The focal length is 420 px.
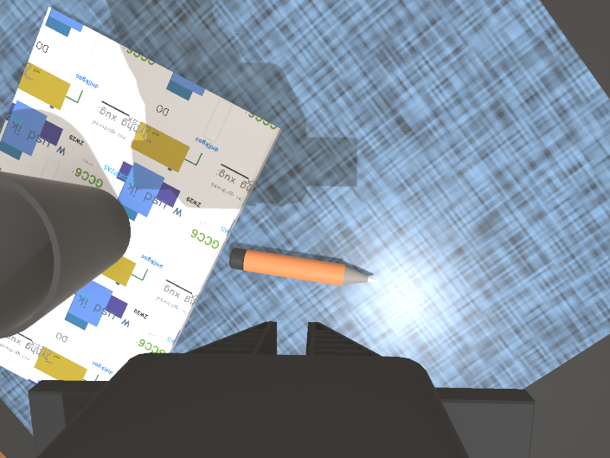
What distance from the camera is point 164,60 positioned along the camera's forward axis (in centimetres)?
26.7

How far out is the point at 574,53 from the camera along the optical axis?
249 mm

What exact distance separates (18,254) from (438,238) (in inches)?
10.02

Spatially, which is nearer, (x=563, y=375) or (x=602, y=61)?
(x=602, y=61)

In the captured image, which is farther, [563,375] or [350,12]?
[563,375]

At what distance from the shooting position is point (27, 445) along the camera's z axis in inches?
12.34

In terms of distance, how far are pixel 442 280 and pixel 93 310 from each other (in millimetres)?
232

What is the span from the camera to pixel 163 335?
283mm

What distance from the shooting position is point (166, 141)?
26.5 cm

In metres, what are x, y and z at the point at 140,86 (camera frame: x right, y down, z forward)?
(-0.101, -0.088, 0.261)

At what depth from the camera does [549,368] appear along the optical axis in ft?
0.905

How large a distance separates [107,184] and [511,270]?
0.865 ft

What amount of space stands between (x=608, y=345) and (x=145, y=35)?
354 mm

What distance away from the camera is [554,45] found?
249 mm

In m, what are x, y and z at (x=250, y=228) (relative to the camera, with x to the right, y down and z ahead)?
(-0.036, -0.001, 0.278)

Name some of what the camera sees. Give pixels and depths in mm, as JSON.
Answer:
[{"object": "book", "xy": [155, 172], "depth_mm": 268}, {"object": "marker", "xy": [295, 267], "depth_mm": 265}, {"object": "cup", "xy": [27, 249], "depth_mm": 256}]

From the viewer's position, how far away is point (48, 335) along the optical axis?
289 millimetres
